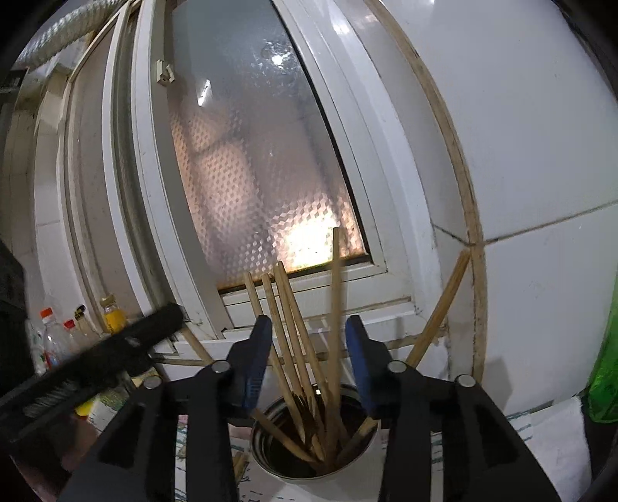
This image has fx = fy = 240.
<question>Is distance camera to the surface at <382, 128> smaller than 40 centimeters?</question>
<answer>Yes</answer>
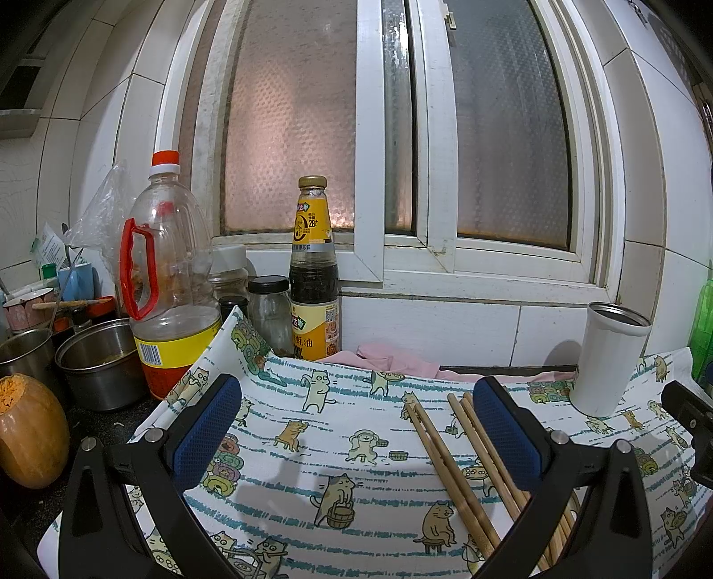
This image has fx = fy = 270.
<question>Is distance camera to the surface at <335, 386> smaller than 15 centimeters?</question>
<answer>No</answer>
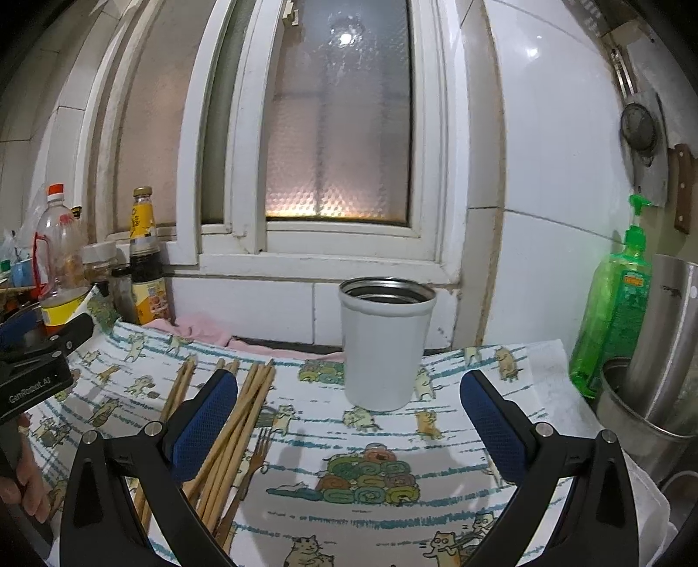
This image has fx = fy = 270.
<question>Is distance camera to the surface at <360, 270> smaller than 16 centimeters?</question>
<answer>No</answer>
